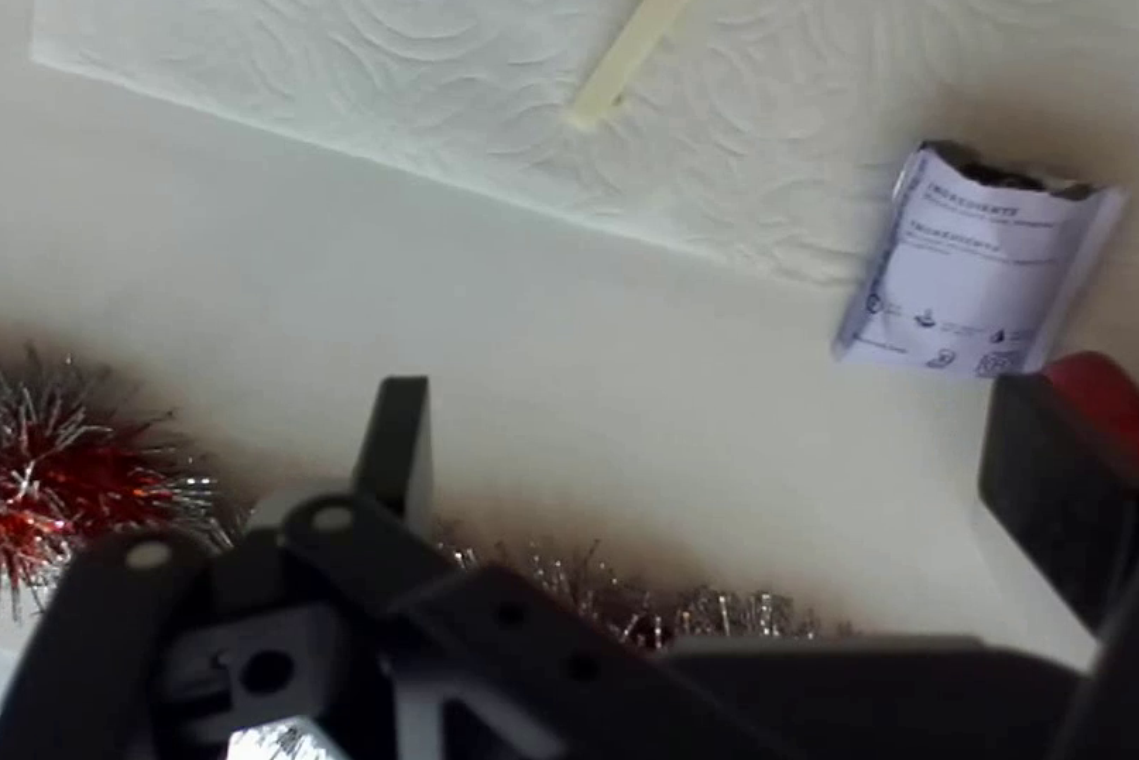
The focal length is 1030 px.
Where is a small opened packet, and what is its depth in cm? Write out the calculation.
Position in the image: (975, 271)
Edge pixels: (885, 235), (1067, 308)
Size in pixels = sqrt((1067 - 885)^2 + (308 - 235)^2) = 196 px
Real size ≈ 5.8 cm
Distance from the camera = focal length * real size / size in pixels = 1030 * 5.8 / 196 = 30.5 cm
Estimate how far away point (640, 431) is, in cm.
33.8
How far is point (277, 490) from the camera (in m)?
0.366
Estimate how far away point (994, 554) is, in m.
0.335
